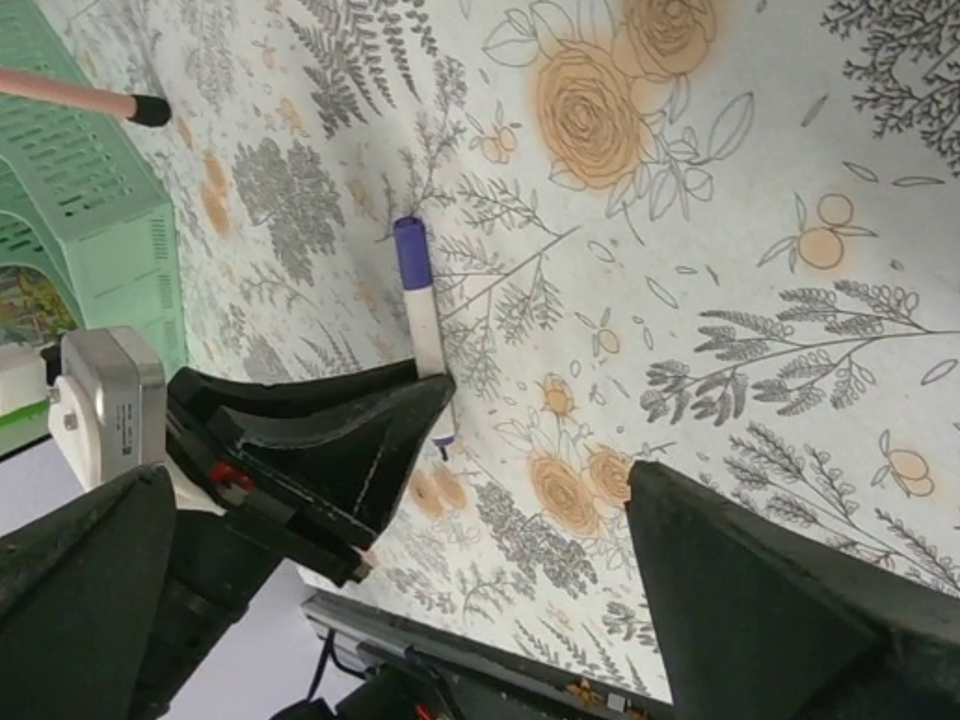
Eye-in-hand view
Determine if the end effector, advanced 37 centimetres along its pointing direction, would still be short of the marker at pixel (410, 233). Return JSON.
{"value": false}
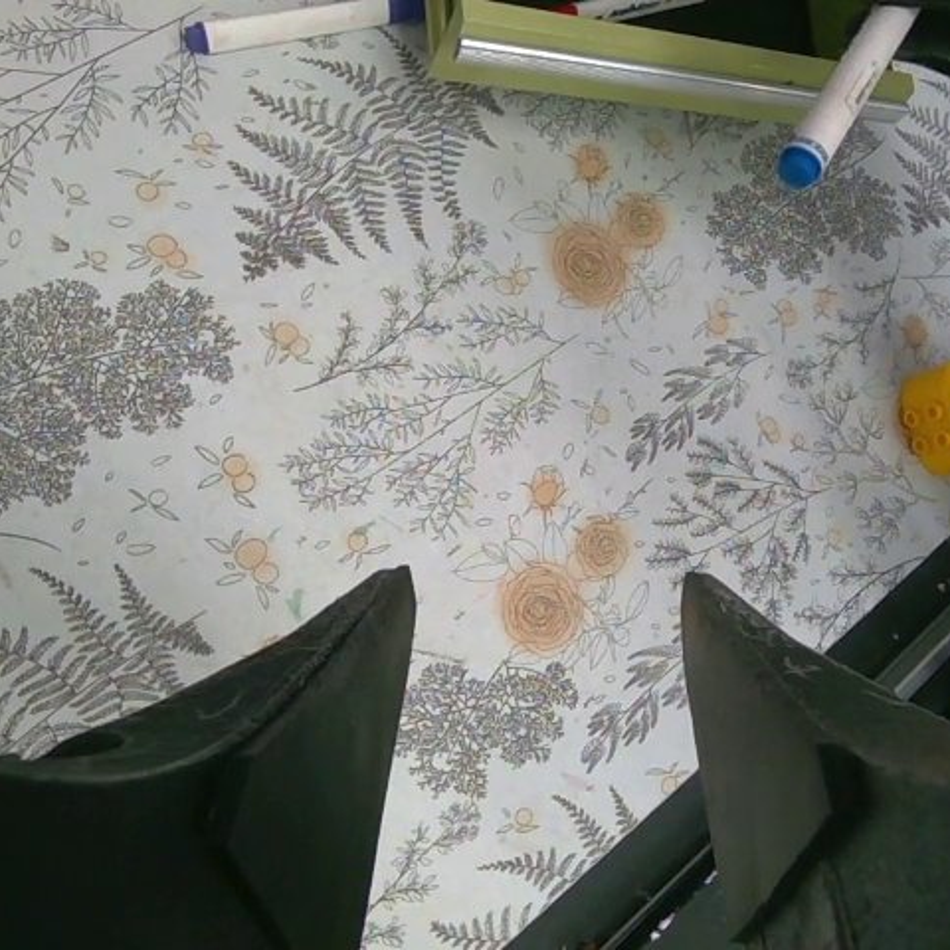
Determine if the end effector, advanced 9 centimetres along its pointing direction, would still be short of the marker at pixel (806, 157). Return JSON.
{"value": true}
